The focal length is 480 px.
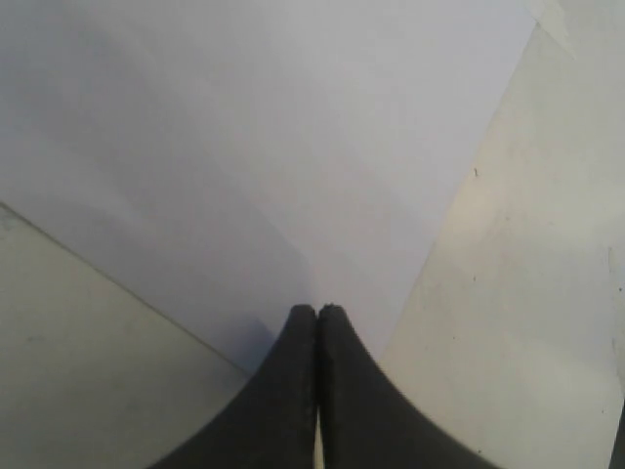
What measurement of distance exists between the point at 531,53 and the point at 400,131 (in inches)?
3.95

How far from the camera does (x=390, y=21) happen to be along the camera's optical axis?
16.9 cm

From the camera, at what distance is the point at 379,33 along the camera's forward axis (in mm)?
166

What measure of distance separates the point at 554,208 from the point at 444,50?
0.090 metres

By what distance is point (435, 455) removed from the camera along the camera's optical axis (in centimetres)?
6.2

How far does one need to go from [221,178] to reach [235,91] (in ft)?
0.081

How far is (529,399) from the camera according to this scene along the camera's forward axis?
0.190 meters

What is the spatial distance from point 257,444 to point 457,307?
4.88 inches

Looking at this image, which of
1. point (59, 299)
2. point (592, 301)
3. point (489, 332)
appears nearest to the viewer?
point (59, 299)

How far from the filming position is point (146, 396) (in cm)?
10.8

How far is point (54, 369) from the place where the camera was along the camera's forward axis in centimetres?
9.7

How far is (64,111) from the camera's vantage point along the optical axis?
0.105 m

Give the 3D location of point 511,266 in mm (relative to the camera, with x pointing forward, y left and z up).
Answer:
(194, -80, -21)

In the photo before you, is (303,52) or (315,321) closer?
(315,321)

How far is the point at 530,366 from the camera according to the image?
0.193 metres

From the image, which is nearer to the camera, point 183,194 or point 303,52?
point 183,194

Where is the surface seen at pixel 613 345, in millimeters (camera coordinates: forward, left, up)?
(234, -145, -64)

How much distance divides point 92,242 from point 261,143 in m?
0.051

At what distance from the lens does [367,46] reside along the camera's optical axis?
162 mm

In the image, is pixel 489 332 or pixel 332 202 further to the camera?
pixel 489 332

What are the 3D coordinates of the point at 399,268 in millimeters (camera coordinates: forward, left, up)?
(158, -29, -18)

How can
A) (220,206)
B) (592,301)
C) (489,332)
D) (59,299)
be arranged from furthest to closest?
1. (592,301)
2. (489,332)
3. (220,206)
4. (59,299)

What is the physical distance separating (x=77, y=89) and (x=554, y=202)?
19.7 centimetres
